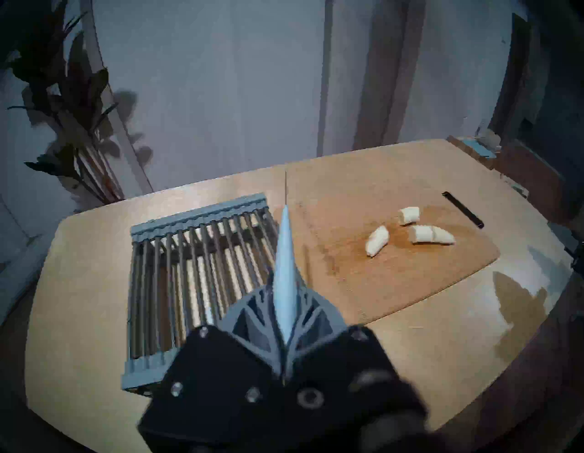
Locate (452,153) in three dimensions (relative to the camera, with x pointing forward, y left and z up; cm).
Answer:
(64.8, -54.1, 23.2)

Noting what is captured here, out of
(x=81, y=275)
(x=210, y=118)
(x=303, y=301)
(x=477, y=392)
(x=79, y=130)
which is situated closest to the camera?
(x=303, y=301)

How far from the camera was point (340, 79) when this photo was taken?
155.2 centimetres

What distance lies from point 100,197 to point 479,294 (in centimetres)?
173.0

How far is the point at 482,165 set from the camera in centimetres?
60.1

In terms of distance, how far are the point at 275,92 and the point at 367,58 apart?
81.4 cm

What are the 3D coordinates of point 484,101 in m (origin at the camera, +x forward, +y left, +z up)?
(2.131, -2.382, 1.476)

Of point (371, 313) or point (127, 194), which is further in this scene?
point (127, 194)

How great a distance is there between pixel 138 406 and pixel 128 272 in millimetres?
221

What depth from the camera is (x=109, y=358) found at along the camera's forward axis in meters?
0.262

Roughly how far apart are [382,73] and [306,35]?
2.658 ft

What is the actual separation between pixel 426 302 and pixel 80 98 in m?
1.564

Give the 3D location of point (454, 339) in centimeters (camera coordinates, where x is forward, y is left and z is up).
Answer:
(27.4, -24.0, -16.3)

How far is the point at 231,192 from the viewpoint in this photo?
1.684 ft

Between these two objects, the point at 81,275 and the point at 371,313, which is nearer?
the point at 371,313

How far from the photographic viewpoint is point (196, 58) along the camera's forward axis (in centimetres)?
117.8

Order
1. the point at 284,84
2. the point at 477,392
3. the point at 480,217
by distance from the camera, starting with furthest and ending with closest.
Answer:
the point at 284,84
the point at 480,217
the point at 477,392

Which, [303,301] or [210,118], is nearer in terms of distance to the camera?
[303,301]

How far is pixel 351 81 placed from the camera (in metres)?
1.588

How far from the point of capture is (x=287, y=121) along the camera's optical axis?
1.486 m

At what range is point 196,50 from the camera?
1146 millimetres

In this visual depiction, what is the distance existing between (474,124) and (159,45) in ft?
10.889

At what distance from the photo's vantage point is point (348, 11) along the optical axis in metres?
1.228
